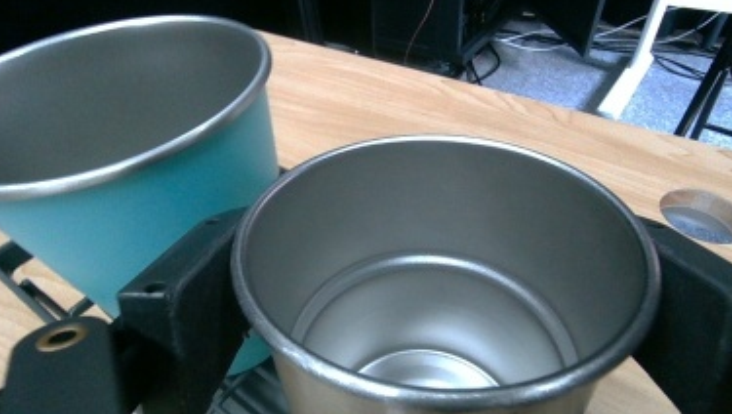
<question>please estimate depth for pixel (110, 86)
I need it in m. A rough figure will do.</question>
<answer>~0.15 m</answer>
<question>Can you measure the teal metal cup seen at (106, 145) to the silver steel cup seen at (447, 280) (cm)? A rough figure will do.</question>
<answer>~13 cm</answer>
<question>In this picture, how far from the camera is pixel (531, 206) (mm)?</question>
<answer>~101 mm</answer>
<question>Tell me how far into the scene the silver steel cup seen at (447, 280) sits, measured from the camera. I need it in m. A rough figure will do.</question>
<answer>~0.13 m</answer>
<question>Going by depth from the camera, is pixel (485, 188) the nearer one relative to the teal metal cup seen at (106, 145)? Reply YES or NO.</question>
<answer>YES</answer>
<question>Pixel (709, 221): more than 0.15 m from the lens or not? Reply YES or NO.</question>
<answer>YES</answer>
